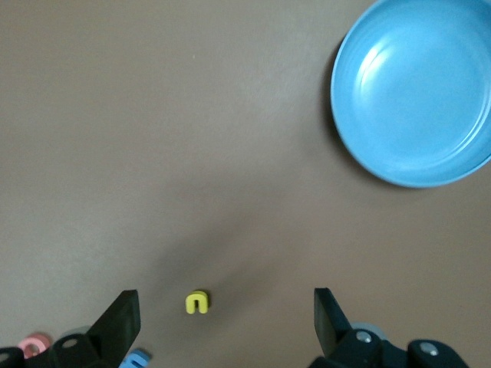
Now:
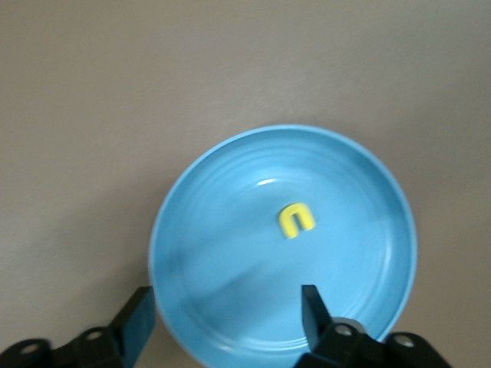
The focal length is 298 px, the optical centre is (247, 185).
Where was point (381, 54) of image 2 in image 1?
out of view
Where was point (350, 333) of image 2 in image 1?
on the gripper
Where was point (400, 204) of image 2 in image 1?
out of view
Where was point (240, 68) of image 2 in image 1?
out of view
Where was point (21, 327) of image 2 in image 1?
[235, 173]
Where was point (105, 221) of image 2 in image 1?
[285, 87]
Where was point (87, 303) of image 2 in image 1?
[278, 150]
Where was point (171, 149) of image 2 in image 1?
[326, 26]
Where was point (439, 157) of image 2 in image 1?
out of view
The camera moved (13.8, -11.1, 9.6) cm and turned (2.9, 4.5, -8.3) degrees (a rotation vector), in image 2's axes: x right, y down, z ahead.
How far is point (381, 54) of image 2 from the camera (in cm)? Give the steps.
In image 1: out of view, so can't triangulate
Depth by eye ≈ 23.2 cm
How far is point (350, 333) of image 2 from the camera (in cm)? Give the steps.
In image 1: it moves with the camera, so can't triangulate
Depth by eye ≈ 10.6 cm
